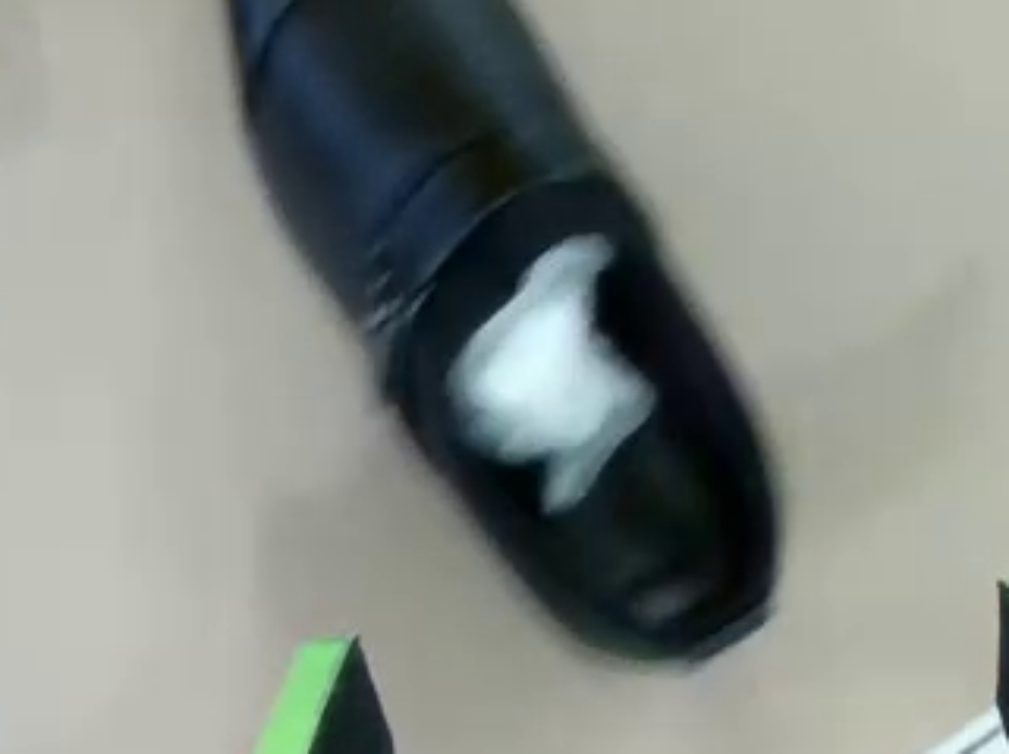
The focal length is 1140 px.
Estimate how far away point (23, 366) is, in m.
0.315
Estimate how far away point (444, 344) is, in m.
0.264
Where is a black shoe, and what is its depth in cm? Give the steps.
Pixel: (429, 161)
Opposite edges: (350, 309), (604, 163)
Size in the image = sqrt((604 - 350)^2 + (309 - 163)^2) = 293 px
Actual size: about 7.5 cm
Depth = focal length * actual size / size in the image = 1140 * 7.5 / 293 = 29.2 cm
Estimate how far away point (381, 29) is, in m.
0.291
